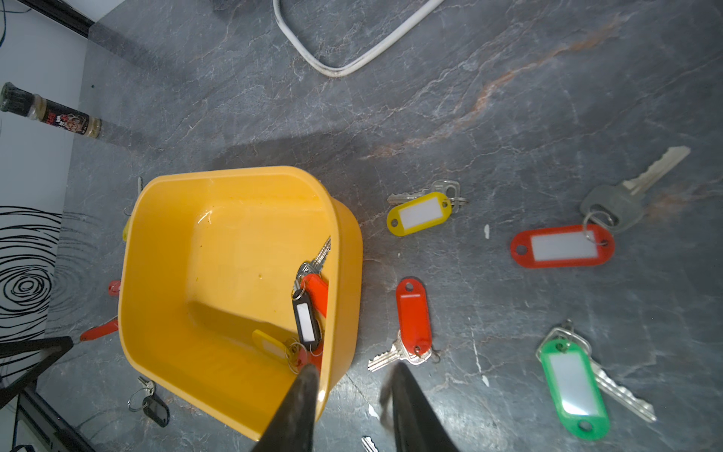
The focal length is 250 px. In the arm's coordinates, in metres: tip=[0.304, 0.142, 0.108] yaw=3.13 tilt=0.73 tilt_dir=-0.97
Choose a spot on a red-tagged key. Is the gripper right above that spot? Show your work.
Red-tagged key: at (412, 309)
Spot straight below the gripper: (418, 315)
Error right in the image ≈ -0.004 m
Error up in the image ≈ 0.004 m
Image right, in the arm's axes = (cos(yaw), sin(yaw)) = (cos(3.13), sin(3.13)) = (-1.000, 0.012)
Image up, in the arm's axes = (-sin(yaw), cos(yaw)) = (-0.012, -1.000)
Move = error right · image right + error up · image up = -0.004 · (-1.000, 0.012) + 0.004 · (-0.012, -1.000) = (0.004, -0.004) m
New position = tip + move = (0.304, 0.142) + (0.004, -0.004) = (0.308, 0.138) m
Distance to move = √(0.004² + (-0.004)²) = 0.006 m
Lined up (within 0.02 m)? 0.006 < 0.02, so yes
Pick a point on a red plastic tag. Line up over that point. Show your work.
Red plastic tag: at (553, 247)
Spot straight below the gripper: (418, 315)
Error right in the image ≈ 0.081 m
Error up in the image ≈ 0.046 m
Image right, in the arm's axes = (cos(yaw), sin(yaw)) = (cos(3.13), sin(3.13)) = (-1.000, 0.012)
Image up, in the arm's axes = (-sin(yaw), cos(yaw)) = (-0.012, -1.000)
Move = error right · image right + error up · image up = 0.081 · (-1.000, 0.012) + 0.046 · (-0.012, -1.000) = (-0.082, -0.045) m
New position = tip + move = (0.304, 0.142) + (-0.082, -0.045) = (0.222, 0.097) m
Distance to move = √((-0.082)² + (-0.045)²) = 0.094 m
Lined up to begin with (within 0.02 m)? 0.094 ≥ 0.02, so no
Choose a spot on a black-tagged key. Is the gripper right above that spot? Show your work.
Black-tagged key: at (154, 407)
Spot straight below the gripper: (418, 315)
Error right in the image ≈ -0.325 m
Error up in the image ≈ -0.137 m
Image right, in the arm's axes = (cos(yaw), sin(yaw)) = (cos(3.13), sin(3.13)) = (-1.000, 0.012)
Image up, in the arm's axes = (-sin(yaw), cos(yaw)) = (-0.012, -1.000)
Move = error right · image right + error up · image up = -0.325 · (-1.000, 0.012) + (-0.137) · (-0.012, -1.000) = (0.327, 0.133) m
New position = tip + move = (0.304, 0.142) + (0.327, 0.133) = (0.631, 0.275) m
Distance to move = √(0.327² + 0.133²) = 0.353 m
Lined up (within 0.02 m)? 0.353 ≥ 0.02, so no
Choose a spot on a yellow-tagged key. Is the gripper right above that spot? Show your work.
Yellow-tagged key: at (425, 212)
Spot straight below the gripper: (418, 315)
Error right in the image ≈ 0.007 m
Error up in the image ≈ 0.070 m
Image right, in the arm's axes = (cos(yaw), sin(yaw)) = (cos(3.13), sin(3.13)) = (-1.000, 0.012)
Image up, in the arm's axes = (-sin(yaw), cos(yaw)) = (-0.012, -1.000)
Move = error right · image right + error up · image up = 0.007 · (-1.000, 0.012) + 0.070 · (-0.012, -1.000) = (-0.008, -0.070) m
New position = tip + move = (0.304, 0.142) + (-0.008, -0.070) = (0.296, 0.072) m
Distance to move = √((-0.008)² + (-0.070)²) = 0.070 m
Lined up (within 0.02 m)? 0.070 ≥ 0.02, so no
